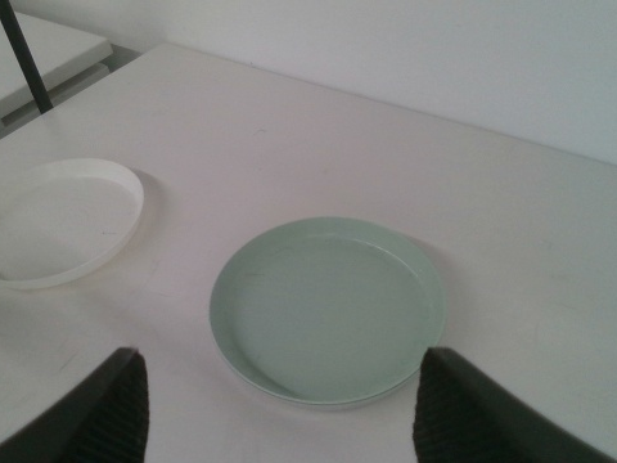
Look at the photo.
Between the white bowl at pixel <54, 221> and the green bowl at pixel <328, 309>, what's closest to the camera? Closer: the green bowl
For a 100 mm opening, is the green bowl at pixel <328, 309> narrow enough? no
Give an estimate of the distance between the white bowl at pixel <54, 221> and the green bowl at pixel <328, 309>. 0.313 m or so.
